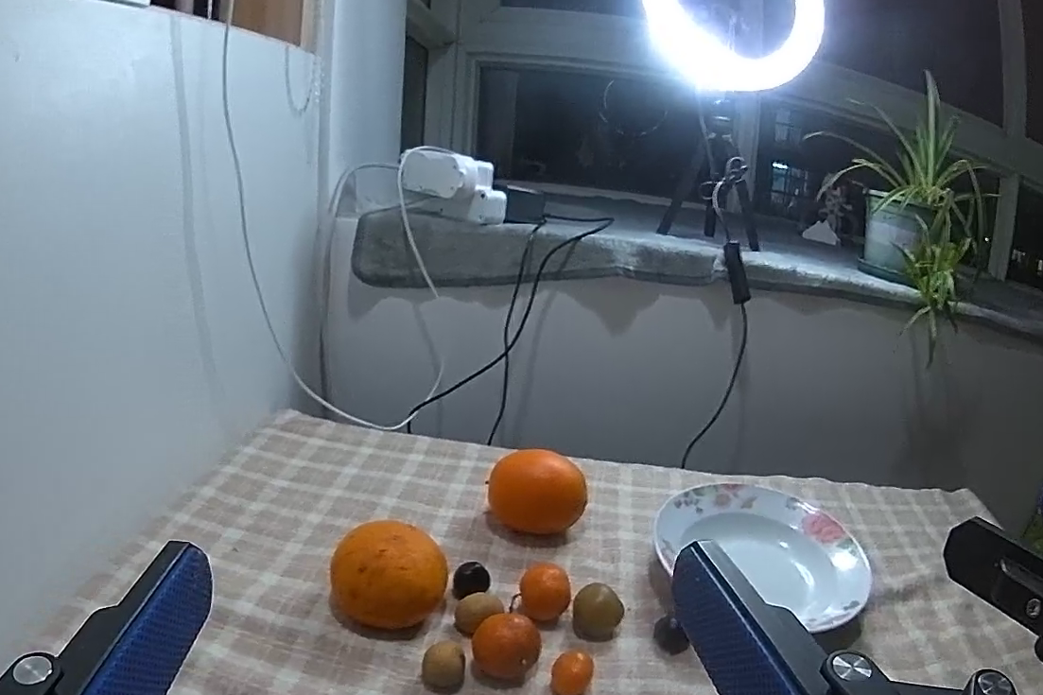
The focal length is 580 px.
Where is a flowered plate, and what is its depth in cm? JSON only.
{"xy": [792, 552], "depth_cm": 38.8}
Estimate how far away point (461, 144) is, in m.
1.309
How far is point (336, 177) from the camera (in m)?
0.679
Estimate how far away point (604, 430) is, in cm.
69.8
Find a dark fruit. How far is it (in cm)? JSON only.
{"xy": [472, 578], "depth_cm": 36.5}
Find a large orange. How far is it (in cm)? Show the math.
Location: (388, 573)
Edges: (330, 574), (447, 574)
Apparent span = 447 - 330 = 117 px
True span ≈ 7.0 cm
Distance from the camera = focal length × true span / apparent span = 580 × 7.0 / 117 = 34.7 cm
